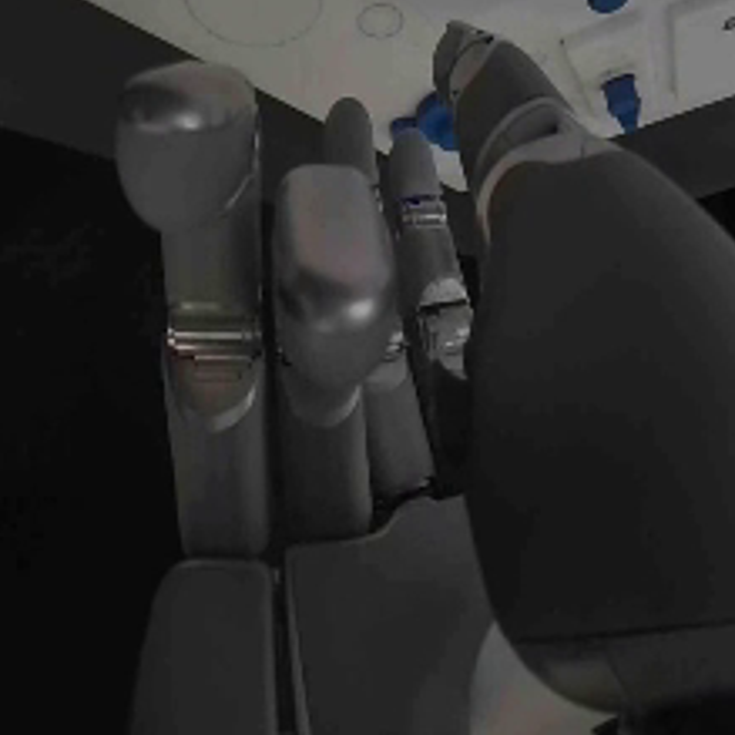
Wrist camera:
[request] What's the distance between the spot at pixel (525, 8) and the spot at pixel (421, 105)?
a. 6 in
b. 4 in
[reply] b.
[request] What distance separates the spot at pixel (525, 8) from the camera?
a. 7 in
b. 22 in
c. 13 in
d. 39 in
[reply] a.
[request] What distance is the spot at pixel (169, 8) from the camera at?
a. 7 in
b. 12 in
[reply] a.
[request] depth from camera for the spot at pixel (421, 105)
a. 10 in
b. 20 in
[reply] a.
